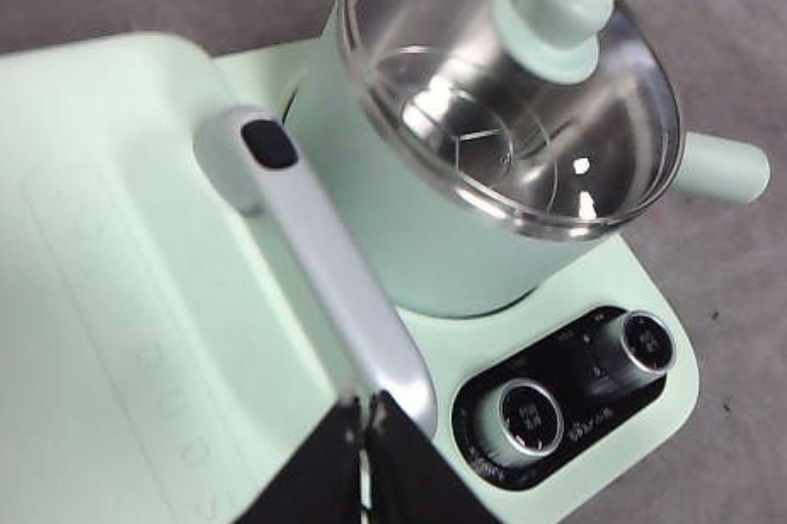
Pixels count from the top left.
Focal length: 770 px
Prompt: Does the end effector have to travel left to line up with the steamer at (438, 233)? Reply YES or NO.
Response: NO.

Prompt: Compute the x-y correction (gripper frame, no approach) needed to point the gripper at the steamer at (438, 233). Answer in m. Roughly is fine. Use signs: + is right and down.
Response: [0.03, 0.03]

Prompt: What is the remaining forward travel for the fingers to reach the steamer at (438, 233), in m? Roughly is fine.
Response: 0.17

